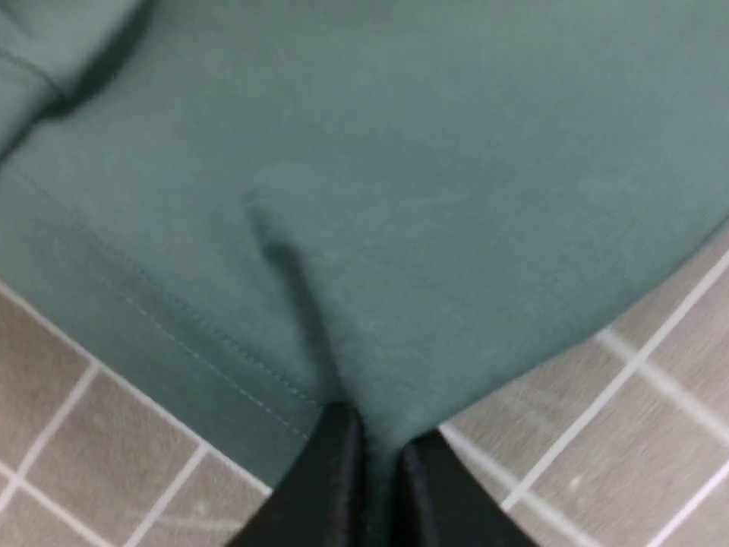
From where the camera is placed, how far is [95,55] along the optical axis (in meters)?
0.18

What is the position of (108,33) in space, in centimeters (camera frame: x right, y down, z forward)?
(-6.7, -6.3, 18.0)

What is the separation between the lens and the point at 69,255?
18.1cm

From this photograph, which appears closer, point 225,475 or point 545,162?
point 545,162

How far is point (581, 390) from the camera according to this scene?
0.19 meters

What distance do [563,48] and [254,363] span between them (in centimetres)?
11.3

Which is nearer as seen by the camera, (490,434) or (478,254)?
(478,254)

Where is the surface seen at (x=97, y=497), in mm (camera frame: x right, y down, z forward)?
(-81, 68, 207)

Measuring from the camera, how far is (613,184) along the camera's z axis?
0.578 feet

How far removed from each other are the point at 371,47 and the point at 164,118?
2.25 inches

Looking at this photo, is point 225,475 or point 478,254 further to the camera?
point 225,475

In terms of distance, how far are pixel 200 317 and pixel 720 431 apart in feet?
0.48

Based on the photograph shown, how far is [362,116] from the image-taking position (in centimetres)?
18.0

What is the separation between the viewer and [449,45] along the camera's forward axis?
0.18m

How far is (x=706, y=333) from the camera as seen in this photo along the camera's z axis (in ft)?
0.62

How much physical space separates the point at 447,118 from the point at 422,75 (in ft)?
0.04

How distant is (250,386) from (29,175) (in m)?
0.08

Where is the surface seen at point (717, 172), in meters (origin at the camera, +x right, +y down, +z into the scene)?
(0.089, -0.025, 0.174)

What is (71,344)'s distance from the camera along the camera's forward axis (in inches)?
7.87

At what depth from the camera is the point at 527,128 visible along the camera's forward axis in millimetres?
177

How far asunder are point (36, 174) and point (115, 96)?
1.15 inches
